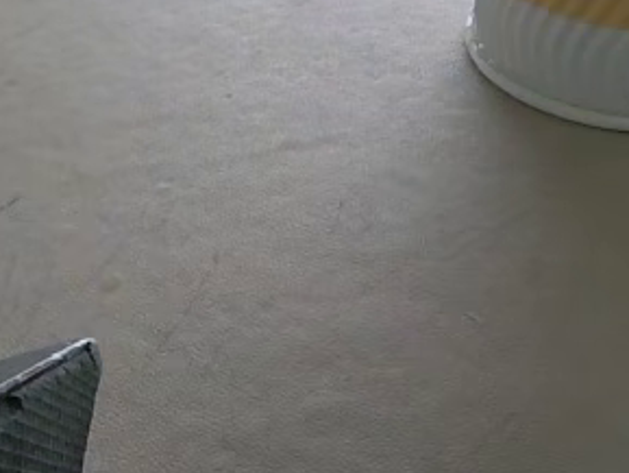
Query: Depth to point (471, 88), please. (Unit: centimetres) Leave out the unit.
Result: 17.6
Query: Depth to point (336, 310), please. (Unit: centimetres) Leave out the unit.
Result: 13.5
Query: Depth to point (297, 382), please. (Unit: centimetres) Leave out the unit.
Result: 12.6
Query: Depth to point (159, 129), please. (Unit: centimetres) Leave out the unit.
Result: 17.7
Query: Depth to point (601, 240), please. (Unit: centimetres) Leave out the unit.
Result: 14.0
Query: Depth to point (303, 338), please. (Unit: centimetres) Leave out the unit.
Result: 13.2
